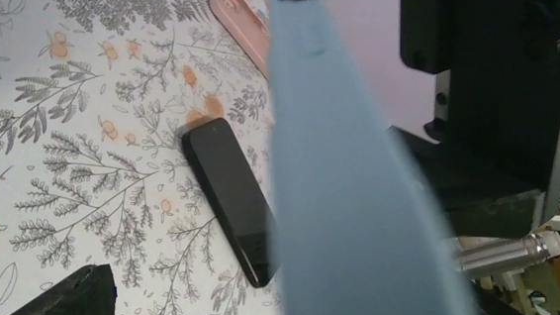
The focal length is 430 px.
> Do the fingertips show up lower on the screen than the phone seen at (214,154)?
yes
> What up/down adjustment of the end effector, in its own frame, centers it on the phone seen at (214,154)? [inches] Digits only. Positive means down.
4.0
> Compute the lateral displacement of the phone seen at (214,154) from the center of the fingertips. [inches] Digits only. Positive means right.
-1.6
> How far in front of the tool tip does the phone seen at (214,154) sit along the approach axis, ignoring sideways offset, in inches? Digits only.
10.2
